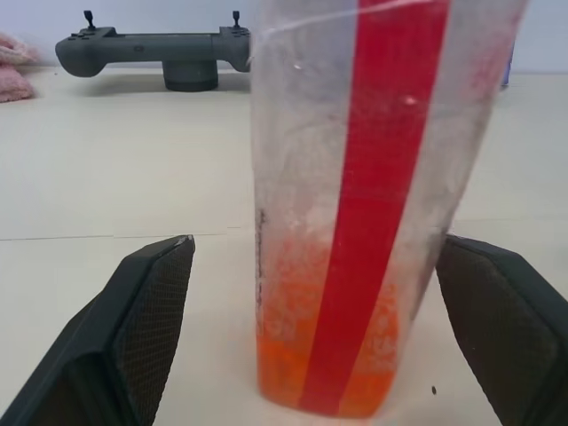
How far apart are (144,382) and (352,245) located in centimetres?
4.9

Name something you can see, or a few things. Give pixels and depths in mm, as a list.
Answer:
- little orange-red drink (292, 359): 100 mm

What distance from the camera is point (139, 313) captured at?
0.213ft

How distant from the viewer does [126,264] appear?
7.5 cm

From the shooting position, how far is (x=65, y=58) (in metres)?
0.343

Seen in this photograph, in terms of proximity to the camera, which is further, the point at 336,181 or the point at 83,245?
the point at 83,245

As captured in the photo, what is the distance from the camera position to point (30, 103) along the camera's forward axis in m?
0.351

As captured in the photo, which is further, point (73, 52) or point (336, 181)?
point (73, 52)

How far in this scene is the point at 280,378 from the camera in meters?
0.105

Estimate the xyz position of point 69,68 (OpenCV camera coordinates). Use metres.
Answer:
(-0.216, -0.150, 0.350)

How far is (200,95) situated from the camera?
1.294 feet

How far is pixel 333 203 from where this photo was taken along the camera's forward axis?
70 mm

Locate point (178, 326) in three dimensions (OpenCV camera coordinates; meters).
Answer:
(-0.027, 0.028, 0.089)

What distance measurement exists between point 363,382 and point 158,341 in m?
0.060

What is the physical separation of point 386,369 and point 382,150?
6.6cm

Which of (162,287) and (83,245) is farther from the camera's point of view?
(83,245)

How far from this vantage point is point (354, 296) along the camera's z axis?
0.082 meters
